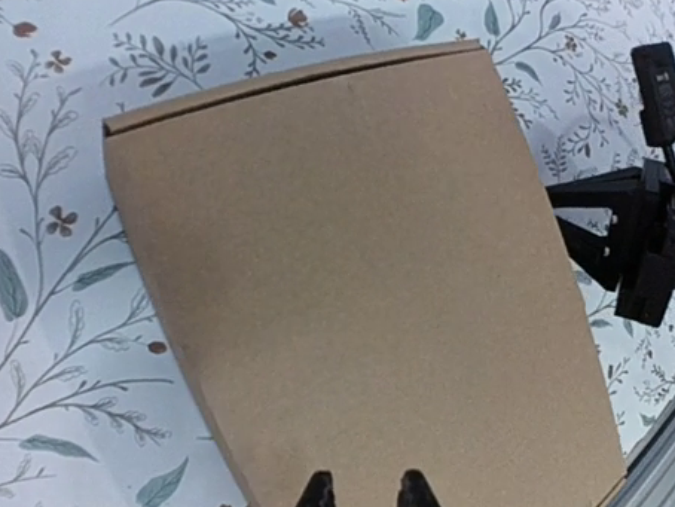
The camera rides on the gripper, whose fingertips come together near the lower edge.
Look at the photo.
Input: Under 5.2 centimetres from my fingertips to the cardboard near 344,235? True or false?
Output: False.
